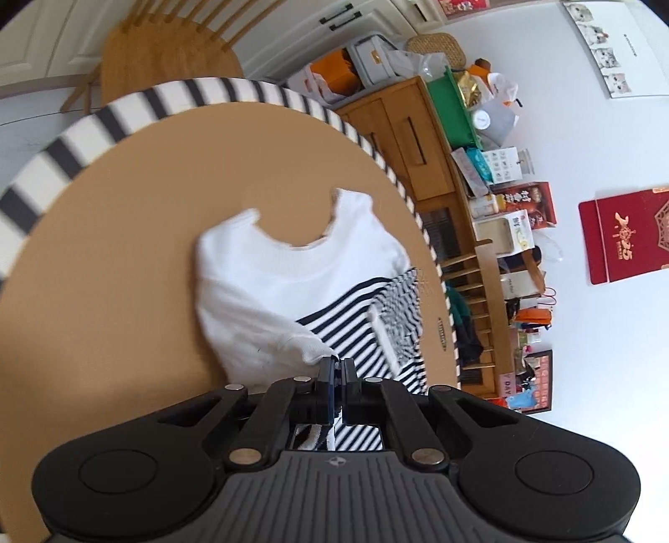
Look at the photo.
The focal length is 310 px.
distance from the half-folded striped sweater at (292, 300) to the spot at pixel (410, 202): 17.7 inches
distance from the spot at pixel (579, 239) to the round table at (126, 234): 60.2 inches
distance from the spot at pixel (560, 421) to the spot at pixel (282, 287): 72.6 inches
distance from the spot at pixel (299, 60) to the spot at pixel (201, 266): 48.5 inches
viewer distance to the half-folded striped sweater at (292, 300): 11.5 inches
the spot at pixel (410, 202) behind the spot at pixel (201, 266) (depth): 16.9 inches
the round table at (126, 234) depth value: 6.7 inches
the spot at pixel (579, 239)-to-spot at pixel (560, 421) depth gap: 9.8 inches
